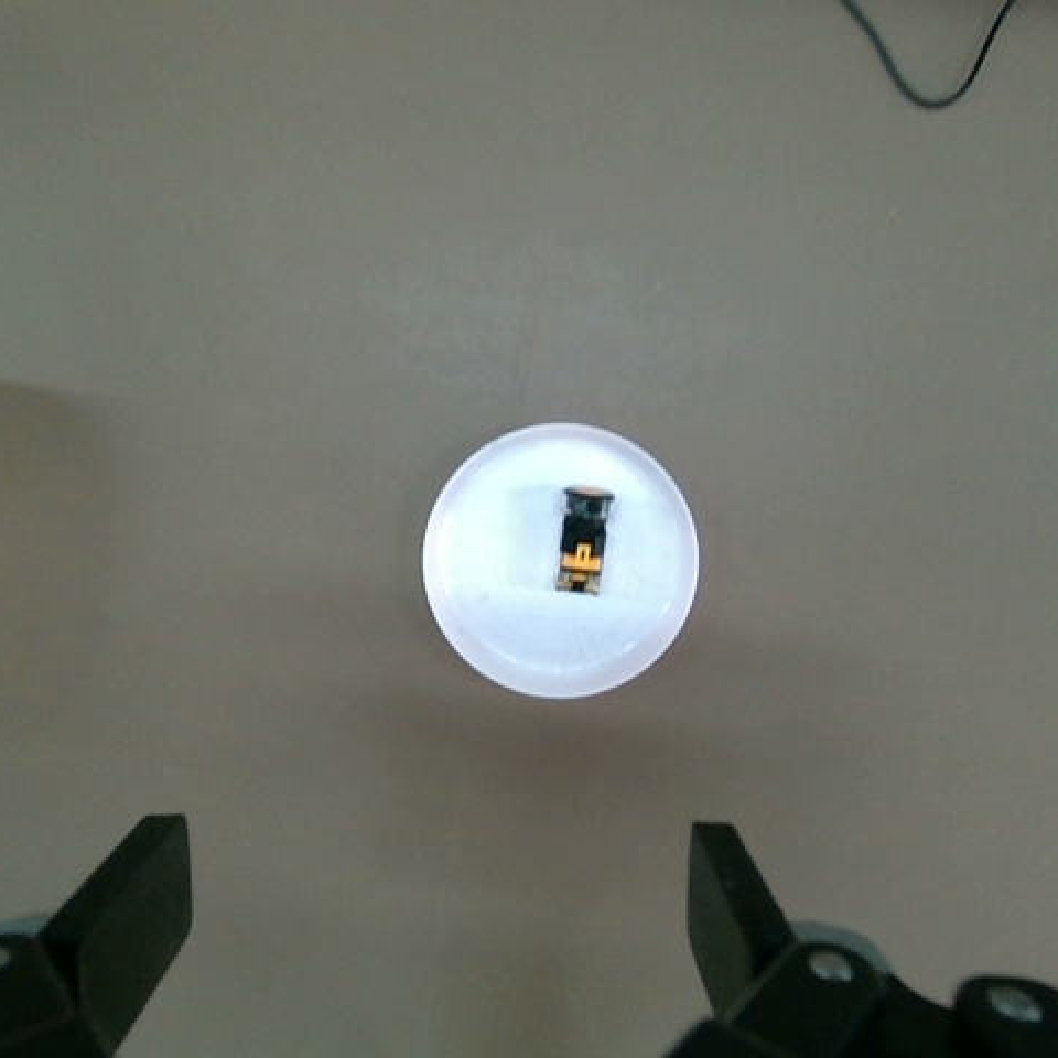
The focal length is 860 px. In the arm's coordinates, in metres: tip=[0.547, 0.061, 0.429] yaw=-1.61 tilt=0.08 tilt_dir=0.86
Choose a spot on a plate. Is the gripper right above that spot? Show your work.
Plate: pixel (494, 598)
Spot straight below the gripper: (521, 577)
Gap right in the image ≈ -0.019 m
Gap up in the image ≈ -0.015 m
Image right, in the arm's axes = (cos(yaw), sin(yaw)) = (cos(-1.61), sin(-1.61)) = (-0.039, -0.999)
Image up, in the arm's axes = (-sin(yaw), cos(yaw)) = (0.999, -0.039)
Move = gap right · image right + gap up · image up = -0.019 · (-0.039, -0.999) + (-0.015) · (0.999, -0.039) = (-0.014, 0.020) m
Target = tip + move = (0.547, 0.061) + (-0.014, 0.020) = (0.533, 0.081) m
Distance to move = √((-0.014)² + 0.020²) = 0.024 m
Lined up (within 0.02 m)? 0.024 ≥ 0.02, so no
